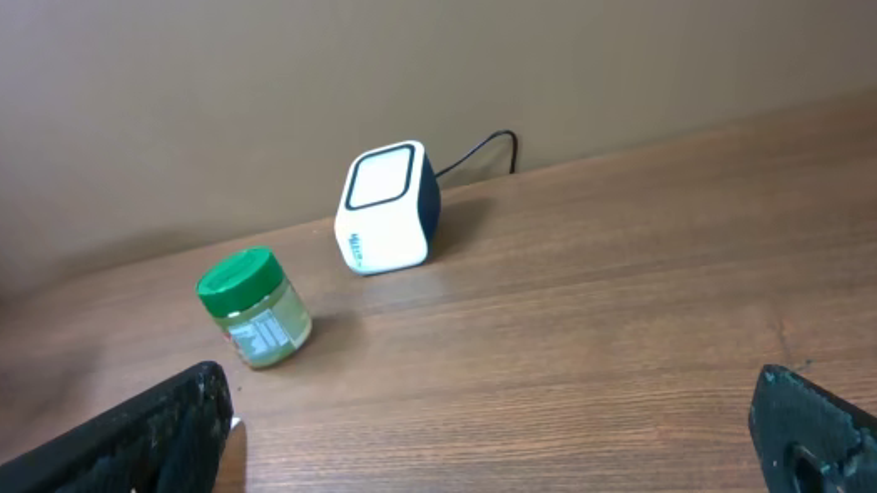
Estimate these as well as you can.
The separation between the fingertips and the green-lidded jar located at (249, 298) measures 38.7 cm.
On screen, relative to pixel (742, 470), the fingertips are higher.
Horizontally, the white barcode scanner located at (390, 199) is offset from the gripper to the left.
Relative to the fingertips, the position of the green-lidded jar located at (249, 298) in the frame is higher.
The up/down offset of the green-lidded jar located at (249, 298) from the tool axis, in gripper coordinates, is 18.4 cm down.
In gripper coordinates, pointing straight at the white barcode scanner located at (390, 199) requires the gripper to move down.
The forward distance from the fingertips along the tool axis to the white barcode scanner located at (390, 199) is 40.0 cm.
